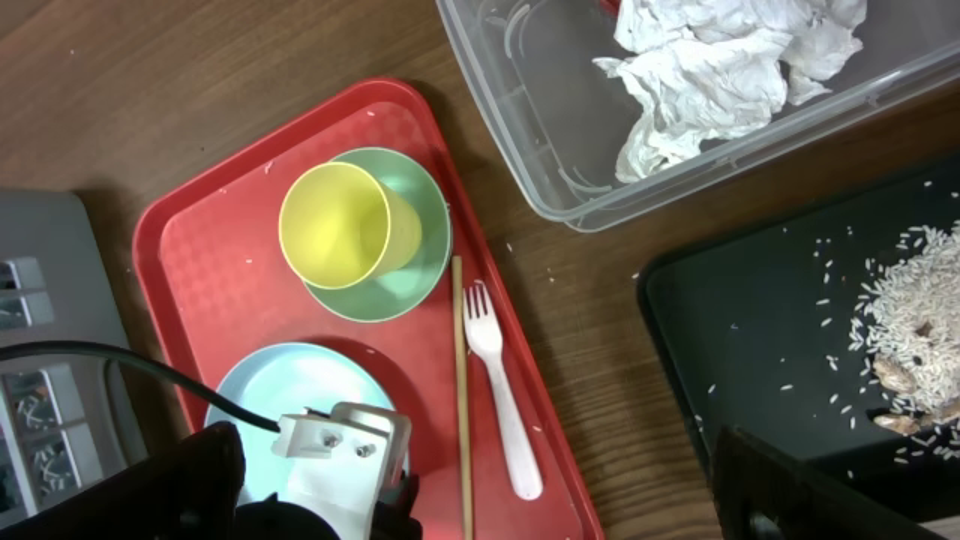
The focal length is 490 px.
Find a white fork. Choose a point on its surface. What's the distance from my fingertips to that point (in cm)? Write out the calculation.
Where the fingertips would meet: at (474, 447), depth ≈ 9.5 cm
White fork: at (485, 338), depth ≈ 35.2 cm
Ahead = object depth - fingertip depth = 35.2 - 9.5 = 25.7 cm
Right of the fingertips ≈ 0.7 cm
Down from the fingertips ≈ 1.5 cm
Distance = √(ahead² + right² + down²) = √(25.7² + 0.7² + 1.5²) = 25.8 cm
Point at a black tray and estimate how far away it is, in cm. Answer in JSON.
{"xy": [731, 291], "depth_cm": 32.0}
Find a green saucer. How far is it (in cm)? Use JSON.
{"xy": [384, 297], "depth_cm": 34.1}
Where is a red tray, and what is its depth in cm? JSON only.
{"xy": [231, 305], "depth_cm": 41.7}
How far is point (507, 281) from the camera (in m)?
0.359
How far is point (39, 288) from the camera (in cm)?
40.0
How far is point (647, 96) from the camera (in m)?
0.310
